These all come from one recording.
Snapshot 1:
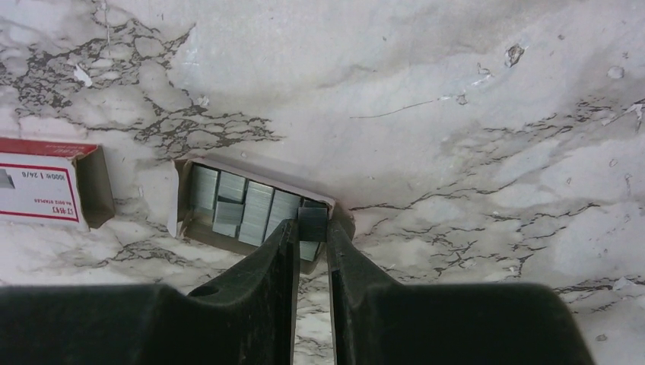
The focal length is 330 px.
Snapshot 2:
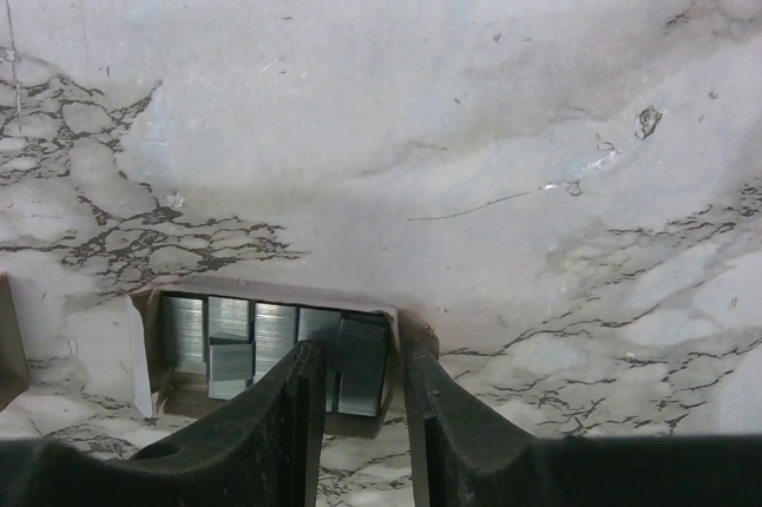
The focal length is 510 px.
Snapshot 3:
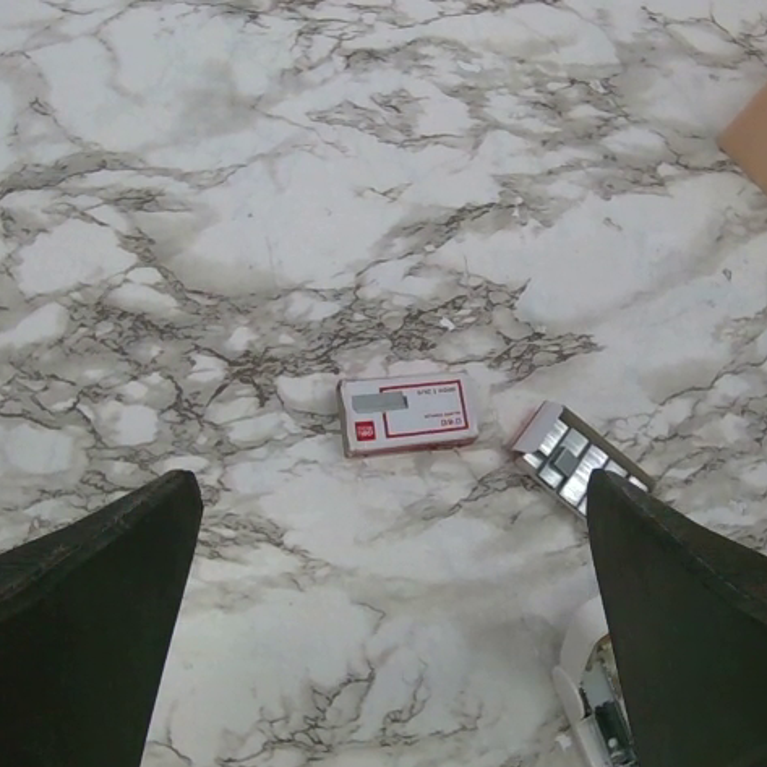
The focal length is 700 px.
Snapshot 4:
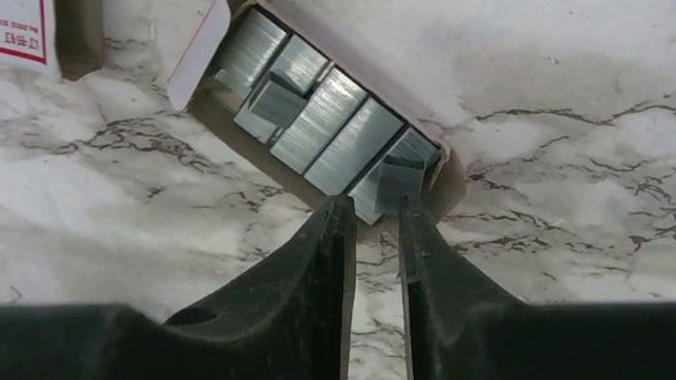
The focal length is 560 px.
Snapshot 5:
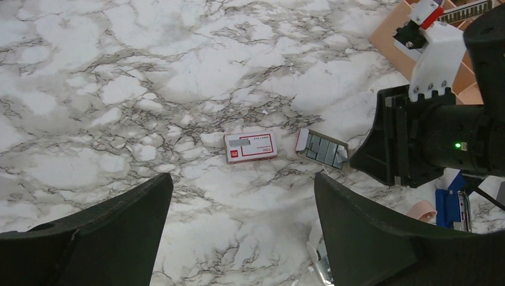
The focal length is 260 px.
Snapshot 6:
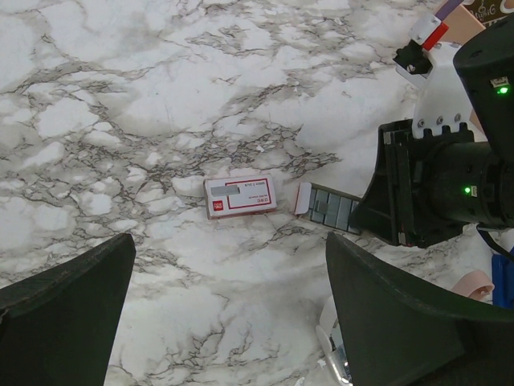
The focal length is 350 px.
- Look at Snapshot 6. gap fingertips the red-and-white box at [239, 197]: 19.4 centimetres
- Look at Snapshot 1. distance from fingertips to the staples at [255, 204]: 3.1 centimetres
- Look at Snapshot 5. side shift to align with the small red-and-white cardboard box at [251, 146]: Right by 0.3 centimetres
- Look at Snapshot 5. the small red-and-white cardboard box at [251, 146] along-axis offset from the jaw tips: 14.1 centimetres
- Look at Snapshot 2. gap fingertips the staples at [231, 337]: 4.0 centimetres
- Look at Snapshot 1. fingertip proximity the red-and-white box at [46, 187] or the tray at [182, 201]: The tray
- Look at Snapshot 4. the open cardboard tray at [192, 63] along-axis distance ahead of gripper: 3.3 centimetres
